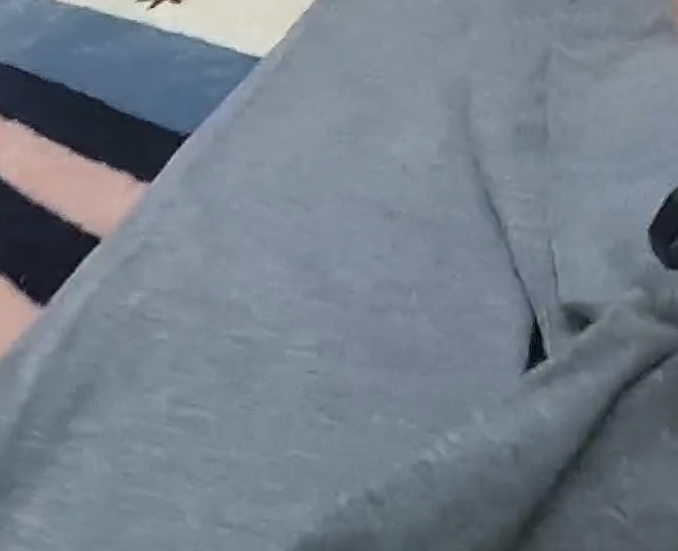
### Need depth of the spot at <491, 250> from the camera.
0.190 metres

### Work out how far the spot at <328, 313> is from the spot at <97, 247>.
0.083 metres

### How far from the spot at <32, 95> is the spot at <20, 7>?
0.142 metres

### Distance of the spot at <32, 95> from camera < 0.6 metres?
Yes

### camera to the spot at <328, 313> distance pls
0.175 metres

